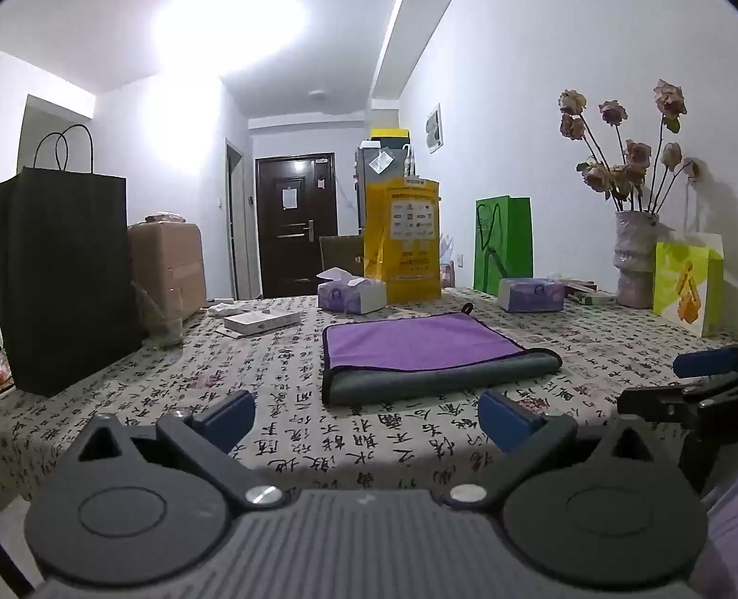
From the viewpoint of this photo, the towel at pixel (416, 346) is 52.4 centimeters away.
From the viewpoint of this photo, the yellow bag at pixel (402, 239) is 82.8 centimeters away.
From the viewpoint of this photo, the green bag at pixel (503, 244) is 86.9 centimeters away.
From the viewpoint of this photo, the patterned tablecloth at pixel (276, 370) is 45.9 centimeters away.
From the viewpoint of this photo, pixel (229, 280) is 362.7 centimeters away.
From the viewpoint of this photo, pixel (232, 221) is 402.9 centimeters away.
